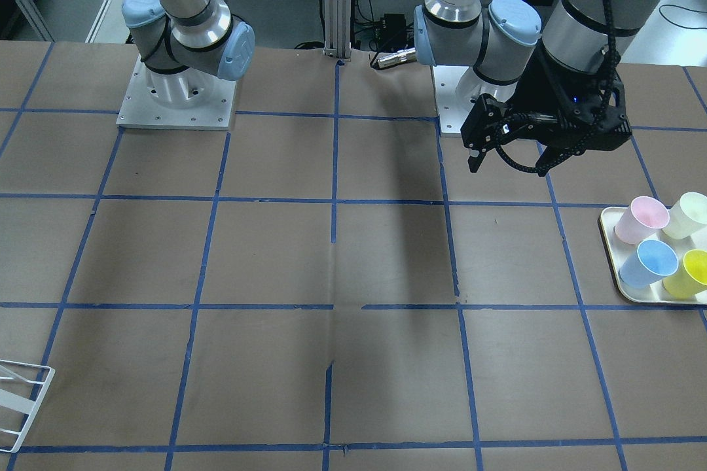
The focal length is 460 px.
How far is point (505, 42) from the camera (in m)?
0.940
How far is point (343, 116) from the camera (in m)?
1.089
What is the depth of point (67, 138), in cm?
102.7
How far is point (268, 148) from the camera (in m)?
1.034
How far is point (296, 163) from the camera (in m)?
1.013
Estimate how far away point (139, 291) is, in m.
0.848
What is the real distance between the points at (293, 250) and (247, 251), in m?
0.090
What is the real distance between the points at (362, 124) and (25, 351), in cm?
80.0
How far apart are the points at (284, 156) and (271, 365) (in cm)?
47.0
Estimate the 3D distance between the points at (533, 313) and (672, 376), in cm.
25.9
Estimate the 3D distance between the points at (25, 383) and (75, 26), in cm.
238.4
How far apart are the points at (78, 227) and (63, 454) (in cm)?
42.2
